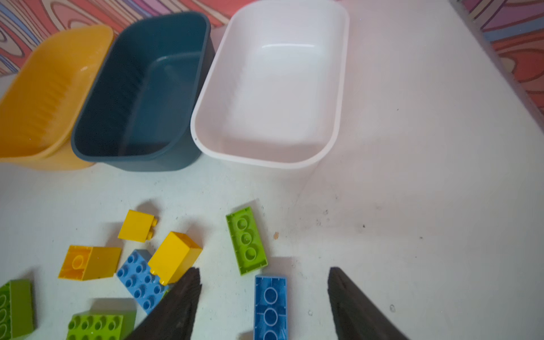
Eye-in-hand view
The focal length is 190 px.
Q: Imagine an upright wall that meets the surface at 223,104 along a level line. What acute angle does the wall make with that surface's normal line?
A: about 81 deg
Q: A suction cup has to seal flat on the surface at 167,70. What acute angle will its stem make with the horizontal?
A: about 88 deg
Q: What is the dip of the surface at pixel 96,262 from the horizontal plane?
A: about 89 deg
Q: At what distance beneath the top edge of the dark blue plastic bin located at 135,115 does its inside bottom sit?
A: about 6.4 centimetres
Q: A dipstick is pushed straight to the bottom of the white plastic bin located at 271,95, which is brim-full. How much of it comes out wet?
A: about 6.2 centimetres
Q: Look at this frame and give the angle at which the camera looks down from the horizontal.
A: about 67 deg
